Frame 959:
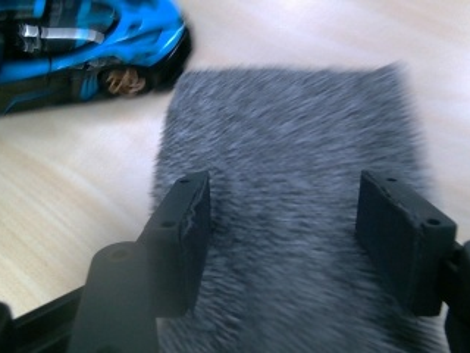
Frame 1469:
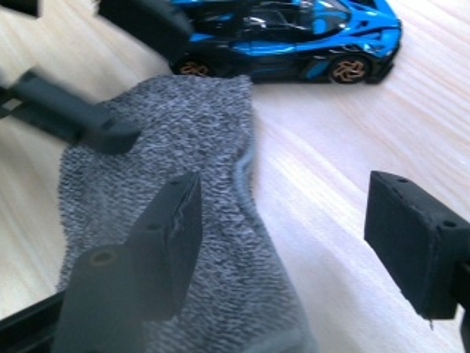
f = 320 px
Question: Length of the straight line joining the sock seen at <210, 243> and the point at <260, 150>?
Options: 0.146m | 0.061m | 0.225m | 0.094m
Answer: 0.061m

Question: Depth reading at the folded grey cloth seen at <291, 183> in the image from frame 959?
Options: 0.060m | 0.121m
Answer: 0.121m

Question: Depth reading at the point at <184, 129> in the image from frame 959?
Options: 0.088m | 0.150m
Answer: 0.150m

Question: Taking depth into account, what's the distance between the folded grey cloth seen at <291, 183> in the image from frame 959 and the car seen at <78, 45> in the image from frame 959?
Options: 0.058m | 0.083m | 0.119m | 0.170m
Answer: 0.119m

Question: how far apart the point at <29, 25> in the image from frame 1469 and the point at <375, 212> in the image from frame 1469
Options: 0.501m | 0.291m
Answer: 0.291m

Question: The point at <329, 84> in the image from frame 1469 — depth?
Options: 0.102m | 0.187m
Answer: 0.187m

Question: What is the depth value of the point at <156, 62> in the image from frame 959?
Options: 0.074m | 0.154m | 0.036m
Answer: 0.154m

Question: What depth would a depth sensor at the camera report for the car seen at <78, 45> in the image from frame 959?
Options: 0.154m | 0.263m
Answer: 0.154m

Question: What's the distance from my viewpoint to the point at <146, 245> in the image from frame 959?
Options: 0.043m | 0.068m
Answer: 0.068m

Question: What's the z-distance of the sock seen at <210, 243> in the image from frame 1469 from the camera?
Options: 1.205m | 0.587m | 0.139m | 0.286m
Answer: 0.139m

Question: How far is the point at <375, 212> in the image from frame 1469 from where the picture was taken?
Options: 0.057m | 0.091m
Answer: 0.091m

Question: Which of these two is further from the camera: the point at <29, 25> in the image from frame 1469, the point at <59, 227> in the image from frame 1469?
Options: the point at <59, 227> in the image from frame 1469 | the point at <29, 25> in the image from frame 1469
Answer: the point at <29, 25> in the image from frame 1469

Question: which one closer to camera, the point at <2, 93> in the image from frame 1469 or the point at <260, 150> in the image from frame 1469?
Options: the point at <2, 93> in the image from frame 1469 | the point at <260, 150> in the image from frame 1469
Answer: the point at <2, 93> in the image from frame 1469

